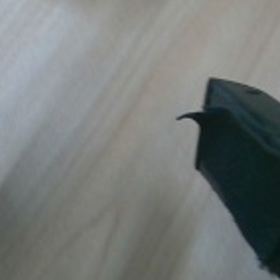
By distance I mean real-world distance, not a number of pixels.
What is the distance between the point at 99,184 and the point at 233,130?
1.79 inches

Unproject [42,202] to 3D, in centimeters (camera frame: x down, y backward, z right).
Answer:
(1.8, -11.9, -2.7)

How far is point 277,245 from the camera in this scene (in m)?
0.08

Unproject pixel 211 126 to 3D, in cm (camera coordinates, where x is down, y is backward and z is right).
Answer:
(-0.3, -10.1, 1.5)

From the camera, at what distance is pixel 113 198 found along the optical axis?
0.12 metres

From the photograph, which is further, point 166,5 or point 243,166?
point 166,5

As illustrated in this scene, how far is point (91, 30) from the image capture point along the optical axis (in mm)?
141

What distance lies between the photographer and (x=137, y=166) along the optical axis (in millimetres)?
127

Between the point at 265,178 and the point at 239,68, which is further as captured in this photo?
the point at 239,68

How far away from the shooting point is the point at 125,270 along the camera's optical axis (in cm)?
11.7

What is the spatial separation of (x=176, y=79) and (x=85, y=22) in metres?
0.04

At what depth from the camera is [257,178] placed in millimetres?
86

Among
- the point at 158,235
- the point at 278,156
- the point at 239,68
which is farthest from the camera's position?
the point at 239,68

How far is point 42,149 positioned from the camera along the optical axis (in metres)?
0.12

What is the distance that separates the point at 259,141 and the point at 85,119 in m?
0.06

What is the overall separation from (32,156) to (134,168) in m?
0.03

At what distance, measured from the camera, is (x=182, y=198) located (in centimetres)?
12.6

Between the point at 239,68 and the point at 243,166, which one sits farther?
the point at 239,68

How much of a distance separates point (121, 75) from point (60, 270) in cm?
6.1

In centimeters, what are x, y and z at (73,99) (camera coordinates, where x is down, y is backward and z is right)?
(-1.2, -13.2, -2.0)

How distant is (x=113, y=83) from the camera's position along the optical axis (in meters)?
0.14

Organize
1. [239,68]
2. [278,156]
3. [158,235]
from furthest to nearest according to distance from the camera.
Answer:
[239,68]
[158,235]
[278,156]
